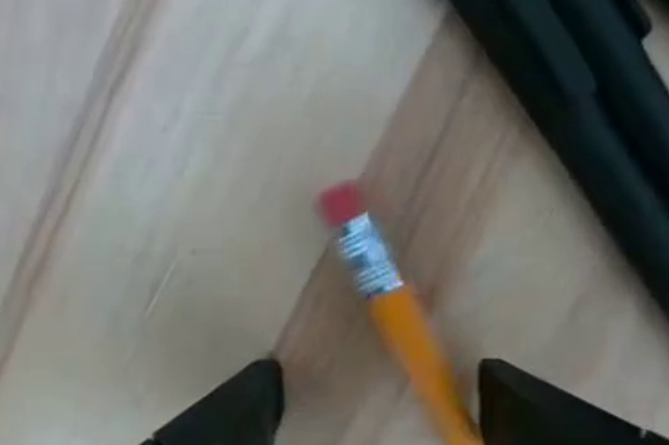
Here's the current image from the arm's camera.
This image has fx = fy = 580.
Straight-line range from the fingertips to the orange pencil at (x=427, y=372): 0.036 meters.
